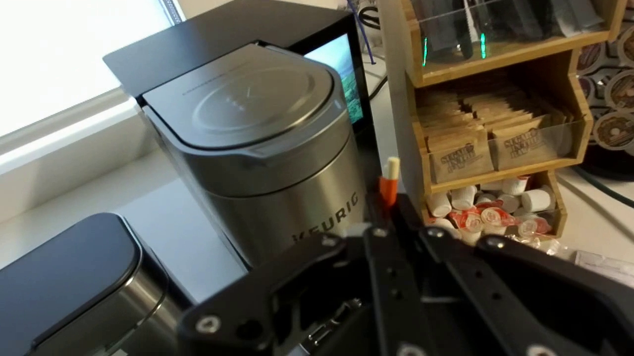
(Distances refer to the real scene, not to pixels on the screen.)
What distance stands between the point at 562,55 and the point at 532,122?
0.071 meters

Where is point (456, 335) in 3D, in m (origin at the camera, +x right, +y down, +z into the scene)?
(0.032, 0.036, 0.084)

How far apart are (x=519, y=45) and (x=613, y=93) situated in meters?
0.231

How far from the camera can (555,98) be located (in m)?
0.393

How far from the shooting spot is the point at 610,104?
45.6 centimetres

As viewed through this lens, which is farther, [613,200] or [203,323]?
[613,200]

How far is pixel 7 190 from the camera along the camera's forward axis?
78.3cm

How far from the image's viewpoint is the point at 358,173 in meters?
0.264

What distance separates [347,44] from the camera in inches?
13.59

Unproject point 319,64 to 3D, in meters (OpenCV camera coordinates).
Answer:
(0.000, -0.083, 0.261)

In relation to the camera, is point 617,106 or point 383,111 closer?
point 617,106

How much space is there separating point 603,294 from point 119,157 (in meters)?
0.947

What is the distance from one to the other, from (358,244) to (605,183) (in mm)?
558

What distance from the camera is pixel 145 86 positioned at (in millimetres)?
313

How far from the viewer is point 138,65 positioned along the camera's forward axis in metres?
0.361

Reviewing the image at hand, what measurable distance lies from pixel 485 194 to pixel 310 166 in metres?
0.384

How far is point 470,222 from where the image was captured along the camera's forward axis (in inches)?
19.24

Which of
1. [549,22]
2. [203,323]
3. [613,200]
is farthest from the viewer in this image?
[613,200]

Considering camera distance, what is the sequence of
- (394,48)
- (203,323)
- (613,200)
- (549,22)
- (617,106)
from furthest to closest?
(613,200)
(617,106)
(394,48)
(549,22)
(203,323)

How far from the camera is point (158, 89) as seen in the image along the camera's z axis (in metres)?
0.299

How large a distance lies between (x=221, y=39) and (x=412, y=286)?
33.9 centimetres

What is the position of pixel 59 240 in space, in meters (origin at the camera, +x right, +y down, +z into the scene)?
(-0.252, 0.059, 0.353)

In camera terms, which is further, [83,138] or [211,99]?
[83,138]
